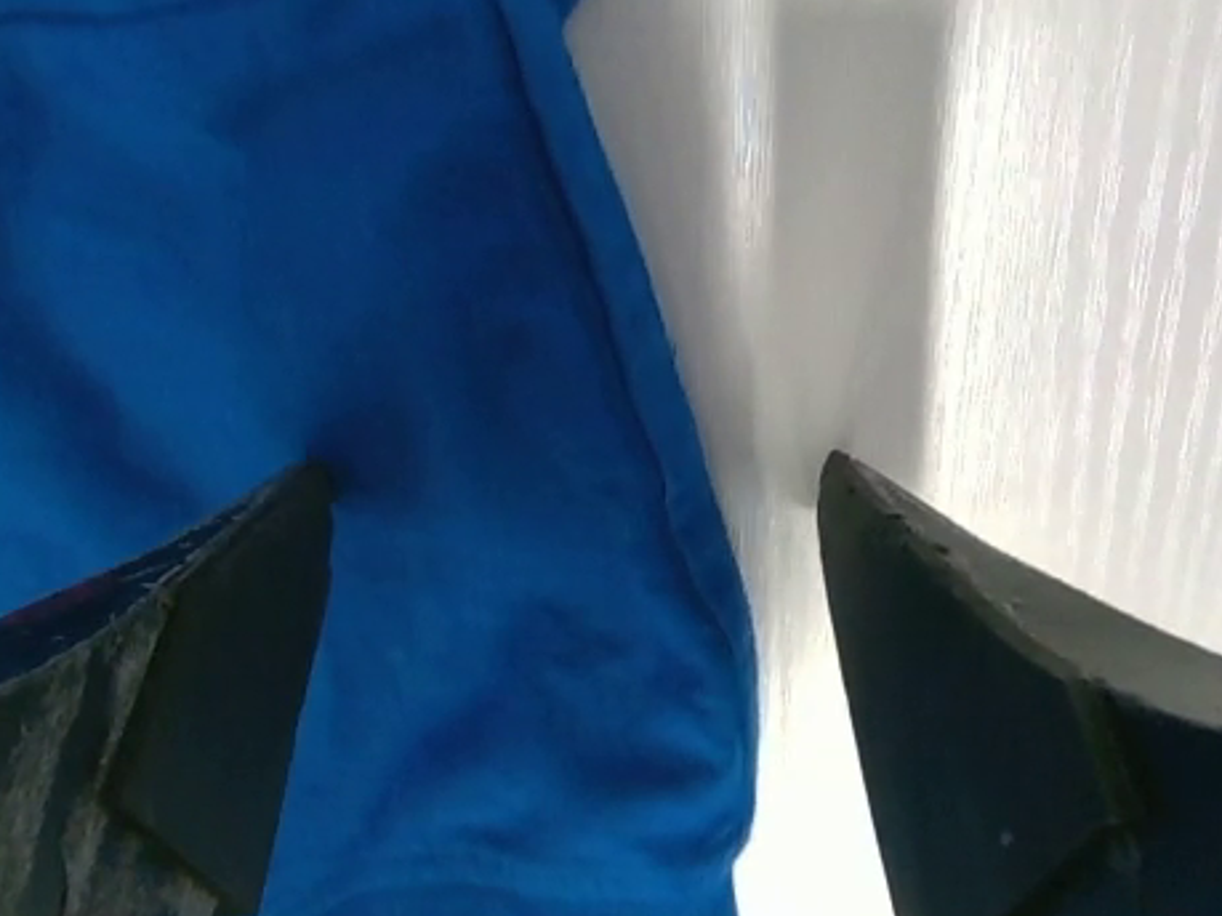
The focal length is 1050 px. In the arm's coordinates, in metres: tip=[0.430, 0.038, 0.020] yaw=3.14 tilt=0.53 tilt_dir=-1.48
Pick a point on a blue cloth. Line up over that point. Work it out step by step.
Blue cloth: at (182, 171)
Spot straight below the gripper: (578, 483)
Gap right in the image: about -0.049 m
Gap up in the image: about 0.045 m
Image right, in the arm's axes = (cos(yaw), sin(yaw)) = (cos(3.14), sin(3.14)) = (-1.000, 0.002)
Image up, in the arm's axes = (-sin(yaw), cos(yaw)) = (-0.002, -1.000)
Move = gap right * image right + gap up * image up = -0.049 * (-1.000, 0.002) + 0.045 * (-0.002, -1.000) = (0.049, -0.045) m
New position = tip + move = (0.430, 0.038) + (0.049, -0.045) = (0.479, -0.007) m
Distance to move = sqrt(0.049^2 + (-0.045)^2) = 0.067 m
Already lined up (within 0.02 m)? 0.067 >= 0.02, so no
